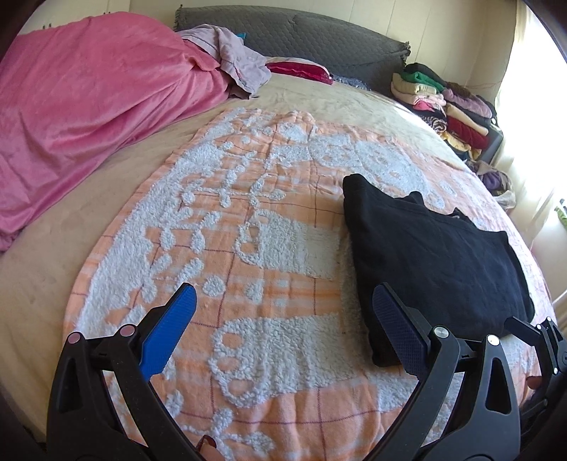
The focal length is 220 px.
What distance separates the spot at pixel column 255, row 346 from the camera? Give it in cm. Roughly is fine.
15 centimeters.
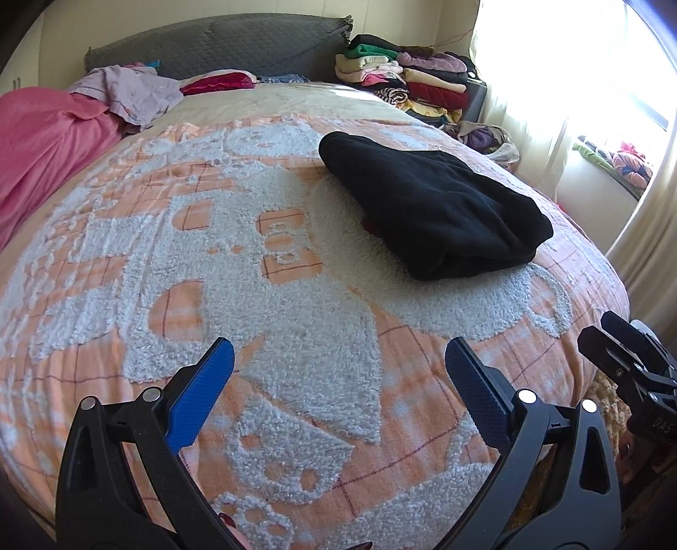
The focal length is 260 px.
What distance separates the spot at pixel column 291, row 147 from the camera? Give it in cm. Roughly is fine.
41 centimeters.
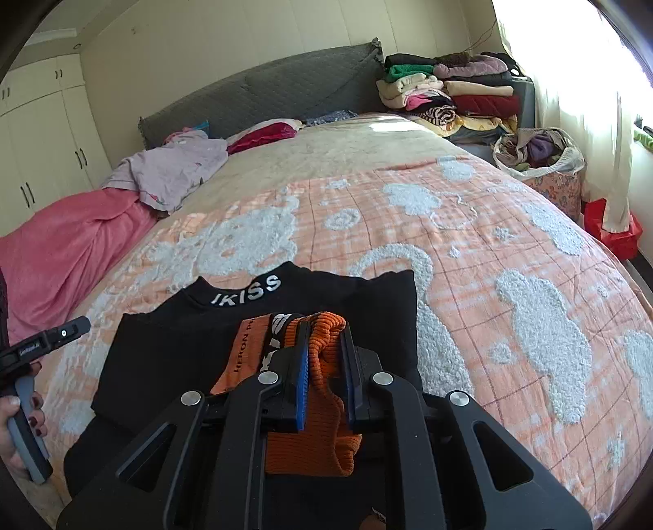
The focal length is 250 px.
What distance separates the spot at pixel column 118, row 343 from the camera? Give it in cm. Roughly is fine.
24 centimeters.
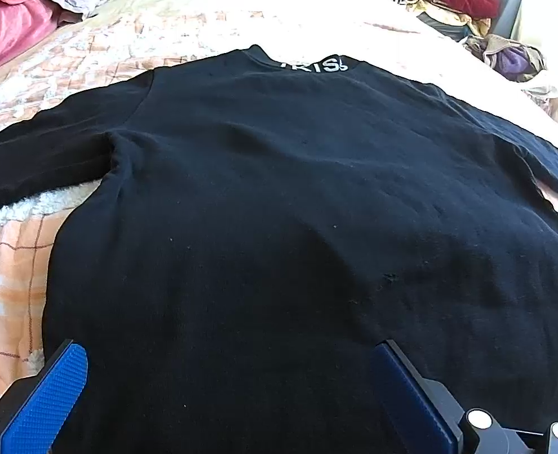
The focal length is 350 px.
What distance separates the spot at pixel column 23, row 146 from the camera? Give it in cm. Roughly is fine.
25 centimeters.
